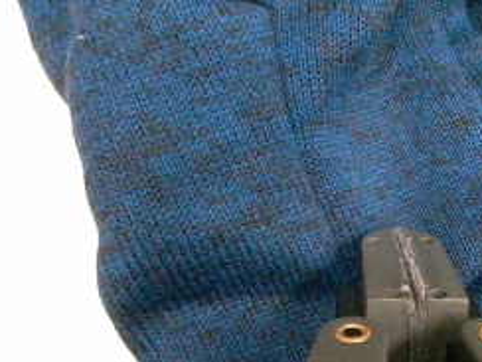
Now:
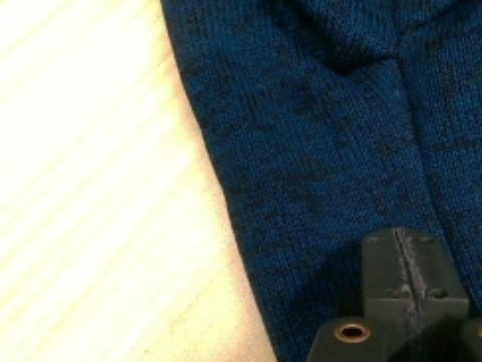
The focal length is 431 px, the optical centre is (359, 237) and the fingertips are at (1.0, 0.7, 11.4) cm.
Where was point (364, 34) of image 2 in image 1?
out of view
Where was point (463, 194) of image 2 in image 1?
[342, 174]
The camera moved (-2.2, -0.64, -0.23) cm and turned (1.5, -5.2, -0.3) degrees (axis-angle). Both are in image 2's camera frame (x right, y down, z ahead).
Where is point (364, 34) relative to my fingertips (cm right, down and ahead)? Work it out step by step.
Same point in image 1: out of view, so can't triangulate
Depth ≈ 12.9 cm
Right of the camera = (x - centre x) × depth / focal length = (364 - 359) × 12.9 / 431 = 0.1 cm
Down from the camera = (y - centre y) × depth / focal length = (34 - 237) × 12.9 / 431 = -6.1 cm
Offset = (right, down, depth) - fingertips = (0.1, -6.1, 12.9) - (1.0, 0.7, 11.4) = (-0.9, -6.8, 1.5) cm
Between the fingers? no
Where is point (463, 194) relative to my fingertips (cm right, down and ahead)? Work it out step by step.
Same point in image 1: (342, 174)
Lens distortion: small
Without the rotation = (342, 174) rotated by (-1.5, 5.2, 0.3) degrees = (381, 185)
Shift in x = 381 - 463 = -82 px
Pixels from centre = 381 - 359 = 22 px
Depth = (focal length × move right - pixels from centre × move ahead) / shift = (431 × (-2.2) - 22 × (-0.23)) / (-82) = (-948.2 - (-5.06)) / (-82) = -943.14 / (-82) = 11.5 cm
Right of the camera = (x - centre x) × depth / focal length = (463 - 359) × 11.5 / 431 = 2.8 cm
Down from the camera = (y - centre y) × depth / focal length = (194 - 237) × 11.5 / 431 = -1.1 cm
Offset = (right, down, depth) - fingertips = (2.8, -1.1, 11.5) - (1.0, 0.7, 11.4) = (1.8, -1.8, 0.1) cm
Between the fingers? maybe
